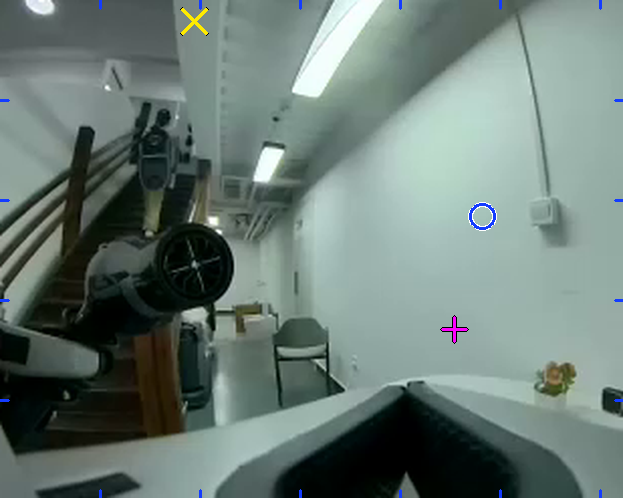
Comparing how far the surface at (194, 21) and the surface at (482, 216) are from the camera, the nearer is the surface at (482, 216).
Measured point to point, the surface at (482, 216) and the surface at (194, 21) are 1.68 metres apart.
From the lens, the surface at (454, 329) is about 1.25 metres away.
